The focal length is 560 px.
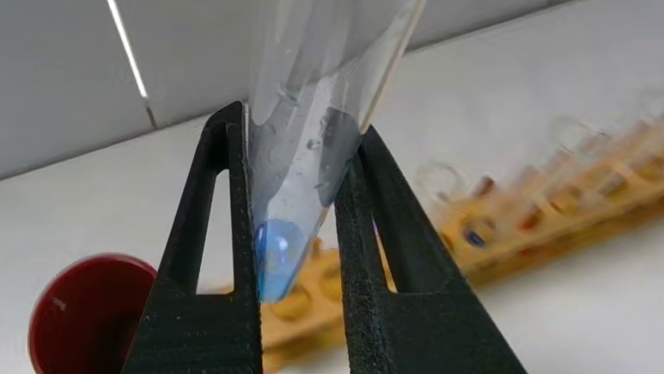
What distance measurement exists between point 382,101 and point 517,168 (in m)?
0.121

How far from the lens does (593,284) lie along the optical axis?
43.1 centimetres

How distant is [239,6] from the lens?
395 mm

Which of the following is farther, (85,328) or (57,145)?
(57,145)

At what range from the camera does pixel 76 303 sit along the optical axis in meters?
0.325

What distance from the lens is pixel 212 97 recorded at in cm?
46.3

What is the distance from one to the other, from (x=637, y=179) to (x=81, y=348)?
1.177 feet

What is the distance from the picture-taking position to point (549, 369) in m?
0.399

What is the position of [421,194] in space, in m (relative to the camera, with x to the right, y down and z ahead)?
(0.068, 0.005, 0.454)

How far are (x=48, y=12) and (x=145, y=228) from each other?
17.8cm

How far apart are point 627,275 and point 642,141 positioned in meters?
0.102

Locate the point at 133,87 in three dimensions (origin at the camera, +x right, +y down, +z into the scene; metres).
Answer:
(-0.156, -0.078, 0.415)

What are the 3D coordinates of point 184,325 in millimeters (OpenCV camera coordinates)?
(-21, 19, 77)

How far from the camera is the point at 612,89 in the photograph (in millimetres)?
517

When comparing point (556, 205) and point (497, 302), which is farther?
point (497, 302)

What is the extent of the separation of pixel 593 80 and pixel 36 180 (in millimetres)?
492

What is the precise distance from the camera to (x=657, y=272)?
1.440 feet

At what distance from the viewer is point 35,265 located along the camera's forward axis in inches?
15.91

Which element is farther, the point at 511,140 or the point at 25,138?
the point at 511,140

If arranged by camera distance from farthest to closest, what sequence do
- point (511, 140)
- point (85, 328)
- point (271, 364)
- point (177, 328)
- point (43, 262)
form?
point (511, 140), point (43, 262), point (271, 364), point (85, 328), point (177, 328)

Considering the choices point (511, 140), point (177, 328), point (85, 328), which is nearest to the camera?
point (177, 328)

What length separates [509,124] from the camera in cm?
49.1

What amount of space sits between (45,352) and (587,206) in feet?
1.068
